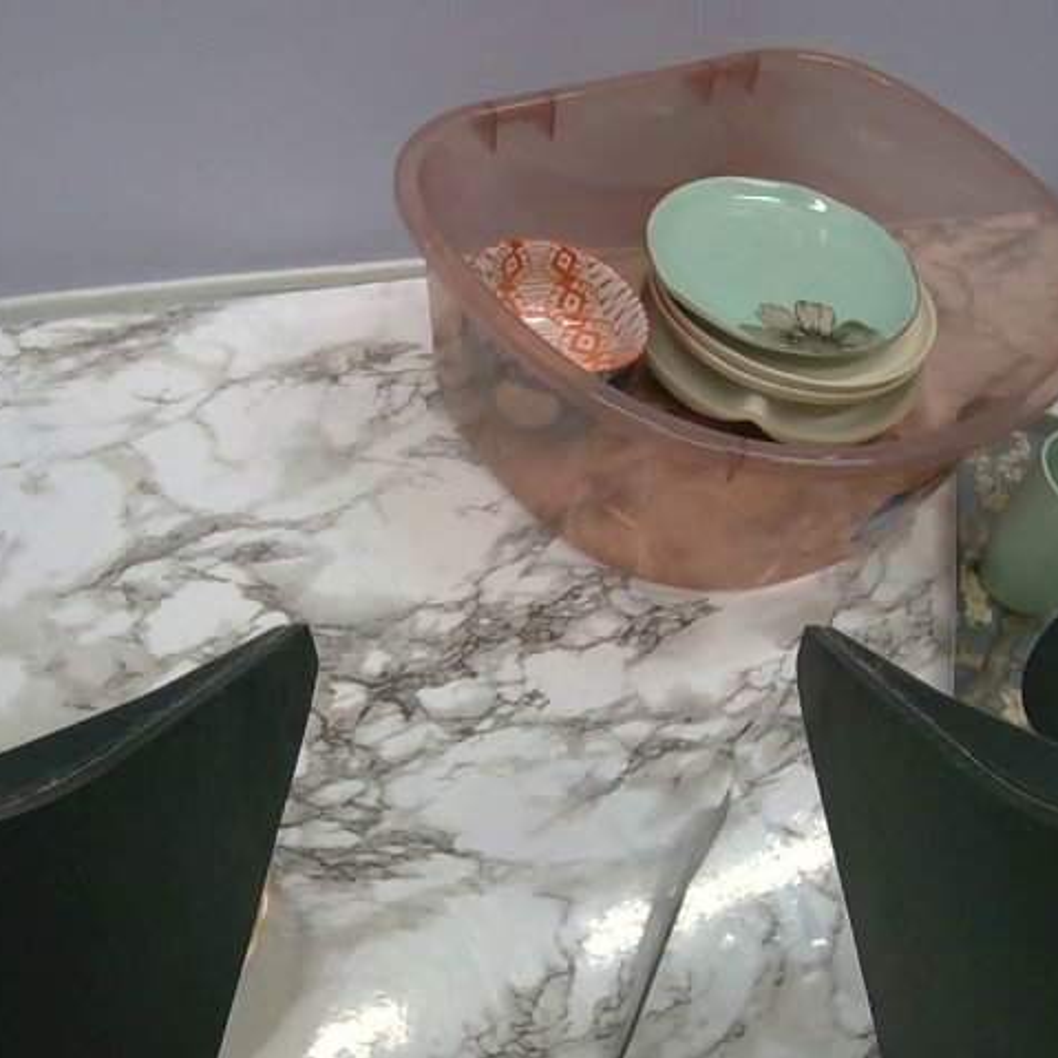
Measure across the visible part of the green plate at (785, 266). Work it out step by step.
True size ≈ 19.3 cm
Edge pixels: (650, 223), (914, 311)
Apparent size = √((914 − 650)² + (311 − 223)²) = 278 px
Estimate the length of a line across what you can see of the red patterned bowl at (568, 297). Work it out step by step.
True size ≈ 11.5 cm
Edge pixels: (504, 241), (638, 356)
Apparent size = √((638 − 504)² + (356 − 241)²) = 177 px
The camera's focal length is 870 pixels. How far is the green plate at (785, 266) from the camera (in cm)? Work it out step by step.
Distance = focal length × true size ÷ apparent size = 870 × 19.3 ÷ 278 = 60.4 cm
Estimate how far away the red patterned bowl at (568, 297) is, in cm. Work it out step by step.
Distance = focal length × true size ÷ apparent size = 870 × 11.5 ÷ 177 = 56.5 cm
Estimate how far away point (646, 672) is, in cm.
48.7
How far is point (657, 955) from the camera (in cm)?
40.1
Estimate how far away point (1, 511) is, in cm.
47.7
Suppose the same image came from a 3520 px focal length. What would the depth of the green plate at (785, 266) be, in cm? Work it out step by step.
Distance = focal length × true size ÷ apparent size = 3520 × 19.3 ÷ 278 = 244.4 cm
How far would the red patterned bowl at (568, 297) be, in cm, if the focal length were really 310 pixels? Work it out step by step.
Distance = focal length × true size ÷ apparent size = 310 × 11.5 ÷ 177 = 20.1 cm
